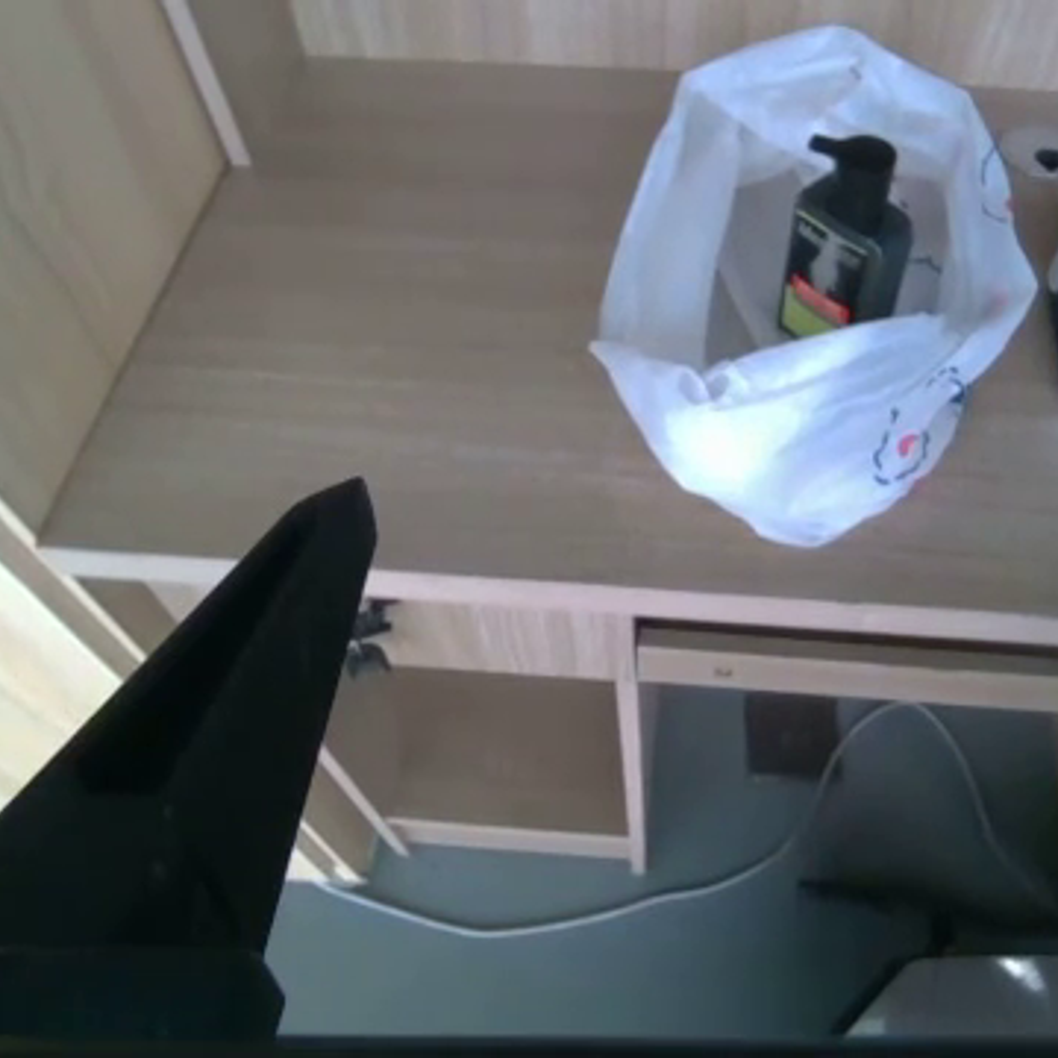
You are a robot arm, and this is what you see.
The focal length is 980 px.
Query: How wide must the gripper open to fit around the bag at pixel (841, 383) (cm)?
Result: 21.4 cm
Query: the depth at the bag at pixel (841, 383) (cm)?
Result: 43.4 cm
